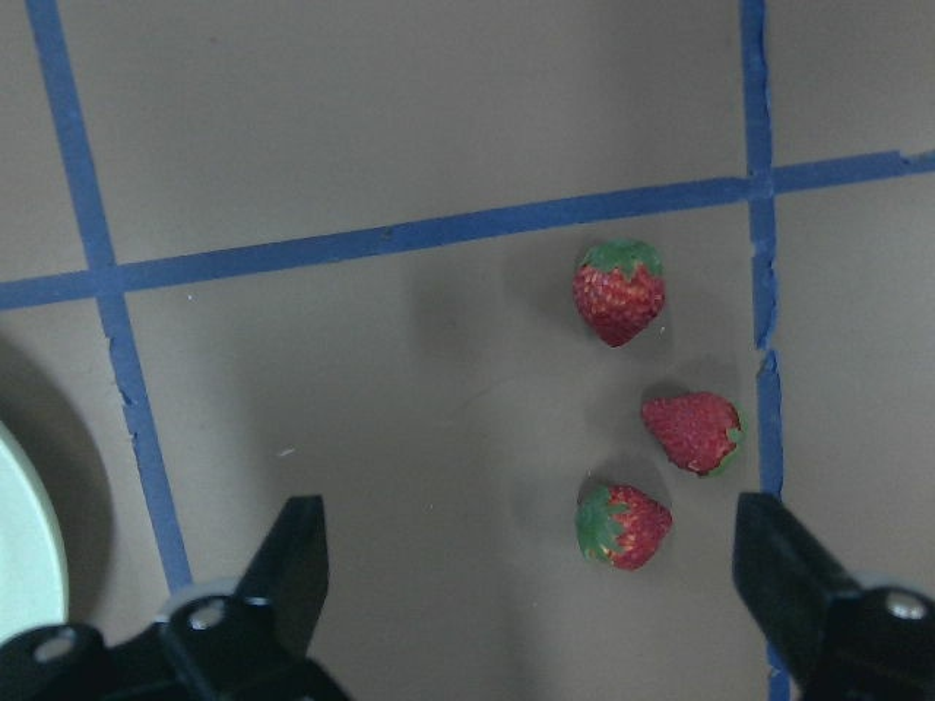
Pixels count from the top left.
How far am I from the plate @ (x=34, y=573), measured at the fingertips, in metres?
0.189 m.
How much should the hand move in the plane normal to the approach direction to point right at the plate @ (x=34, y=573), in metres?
Left: 0.169 m, down: 0.055 m.
